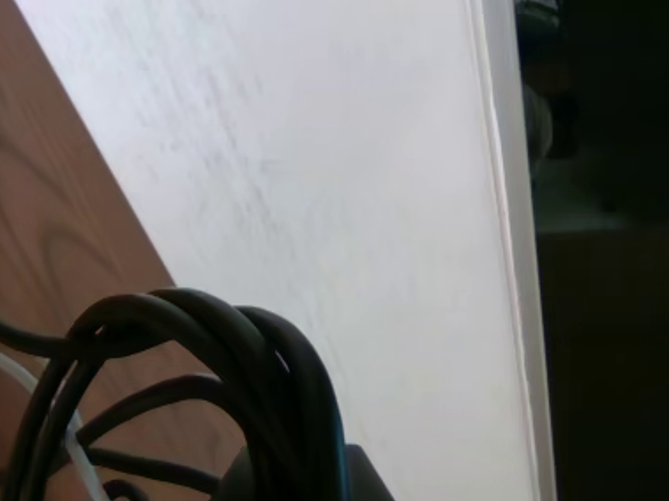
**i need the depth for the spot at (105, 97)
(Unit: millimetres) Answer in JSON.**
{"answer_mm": 505}

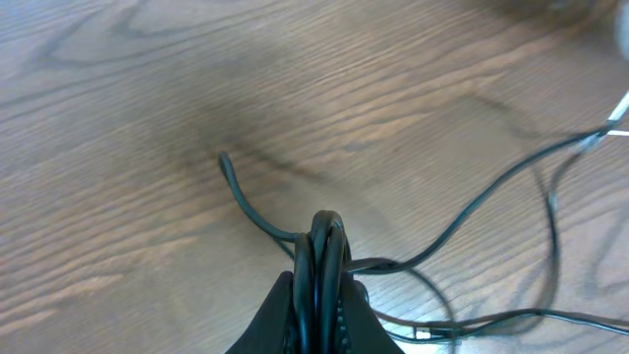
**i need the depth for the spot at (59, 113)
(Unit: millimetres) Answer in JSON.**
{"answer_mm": 327}

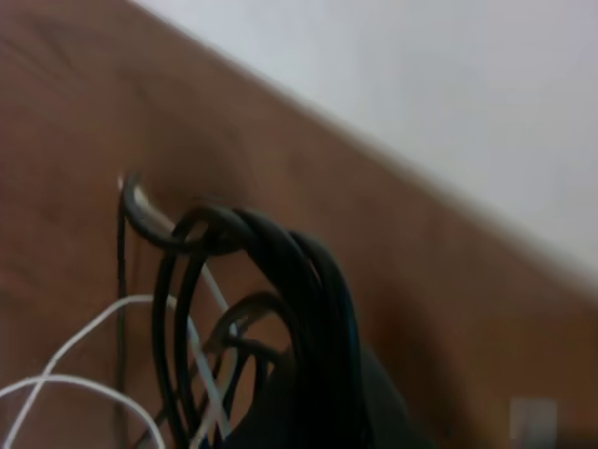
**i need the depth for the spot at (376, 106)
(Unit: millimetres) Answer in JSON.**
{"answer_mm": 546}

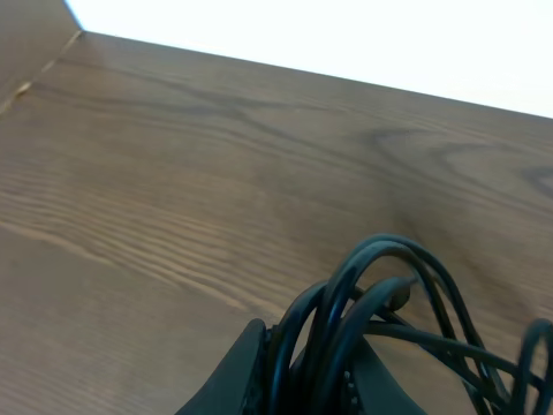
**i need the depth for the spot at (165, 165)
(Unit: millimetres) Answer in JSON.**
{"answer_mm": 488}

